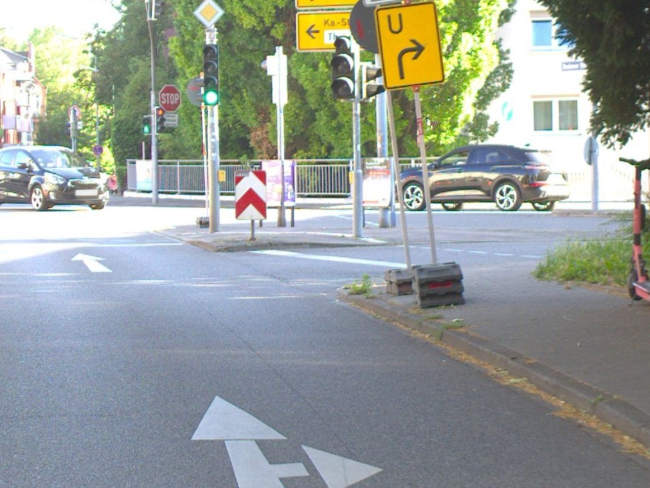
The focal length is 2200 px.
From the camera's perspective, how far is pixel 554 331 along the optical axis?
15.3 metres

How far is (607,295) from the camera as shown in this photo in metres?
17.7

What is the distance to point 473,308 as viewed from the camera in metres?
17.3

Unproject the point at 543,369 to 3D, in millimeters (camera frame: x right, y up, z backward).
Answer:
(1379, -785, -14002)

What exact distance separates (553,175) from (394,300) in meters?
34.2

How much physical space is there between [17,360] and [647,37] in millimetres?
6981

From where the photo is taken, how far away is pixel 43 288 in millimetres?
20970

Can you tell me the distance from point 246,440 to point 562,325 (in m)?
5.40

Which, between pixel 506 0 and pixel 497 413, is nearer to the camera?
pixel 497 413

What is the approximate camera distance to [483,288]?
63.0 feet

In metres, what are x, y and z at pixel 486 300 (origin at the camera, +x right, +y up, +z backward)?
(1.30, -0.45, -17.85)

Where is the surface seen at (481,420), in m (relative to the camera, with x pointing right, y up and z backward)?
(0.82, -0.91, -11.55)

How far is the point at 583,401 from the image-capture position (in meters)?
12.3

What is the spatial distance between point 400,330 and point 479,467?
6632 mm

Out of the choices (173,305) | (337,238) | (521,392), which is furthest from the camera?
(337,238)

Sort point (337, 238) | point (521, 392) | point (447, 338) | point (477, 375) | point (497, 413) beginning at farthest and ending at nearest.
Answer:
point (337, 238), point (447, 338), point (477, 375), point (521, 392), point (497, 413)

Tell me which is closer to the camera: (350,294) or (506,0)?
(350,294)

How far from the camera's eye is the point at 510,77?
2712 inches

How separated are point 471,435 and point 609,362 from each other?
272 centimetres

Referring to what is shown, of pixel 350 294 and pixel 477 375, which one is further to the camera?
pixel 350 294

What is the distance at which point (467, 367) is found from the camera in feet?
46.0

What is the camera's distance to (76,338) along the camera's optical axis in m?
15.9

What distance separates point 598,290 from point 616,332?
356 cm
